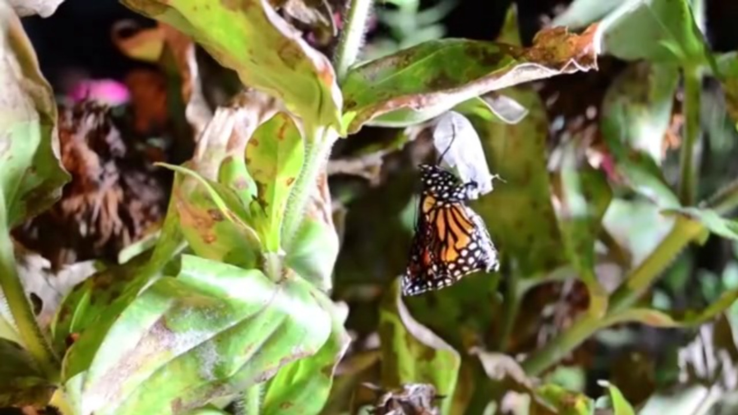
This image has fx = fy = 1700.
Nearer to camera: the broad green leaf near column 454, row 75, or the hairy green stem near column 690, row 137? The broad green leaf
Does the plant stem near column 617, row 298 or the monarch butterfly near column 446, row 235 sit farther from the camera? The plant stem
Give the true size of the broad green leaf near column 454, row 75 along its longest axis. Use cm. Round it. Roughly 7 cm
